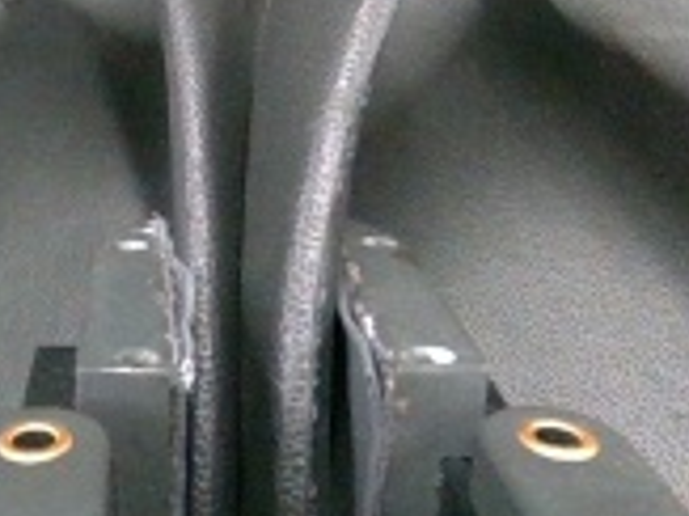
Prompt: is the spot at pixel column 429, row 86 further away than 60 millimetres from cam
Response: Yes.

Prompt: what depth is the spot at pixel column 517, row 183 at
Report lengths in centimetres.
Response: 14.5 centimetres, roughly.

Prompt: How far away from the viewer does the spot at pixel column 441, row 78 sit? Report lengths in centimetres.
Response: Somewhere near 15.9 centimetres.

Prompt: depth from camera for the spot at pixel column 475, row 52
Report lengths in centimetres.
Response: Approximately 16.3 centimetres.

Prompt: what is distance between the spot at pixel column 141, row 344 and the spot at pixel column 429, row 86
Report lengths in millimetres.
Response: About 92 millimetres, straight-line.

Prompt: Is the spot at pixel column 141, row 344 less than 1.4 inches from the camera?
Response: No.

